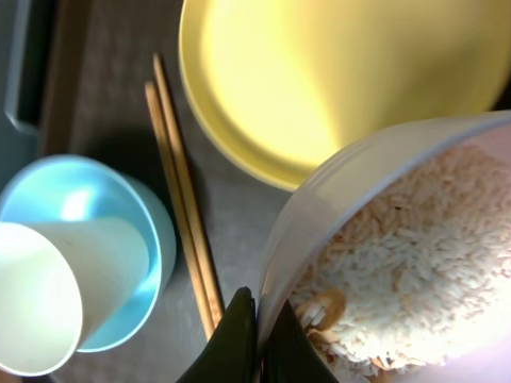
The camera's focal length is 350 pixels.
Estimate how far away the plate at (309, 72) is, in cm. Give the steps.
Physical span ≈ 17.5 cm
Opposite edges: (187, 95), (498, 95)
Apparent span = 498 − 187 = 311 px
Distance from the camera = focal length × physical span / apparent span = 350 × 17.5 / 311 = 19.7 cm
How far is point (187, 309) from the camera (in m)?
0.246
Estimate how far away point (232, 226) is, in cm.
23.5
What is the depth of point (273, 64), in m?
0.219
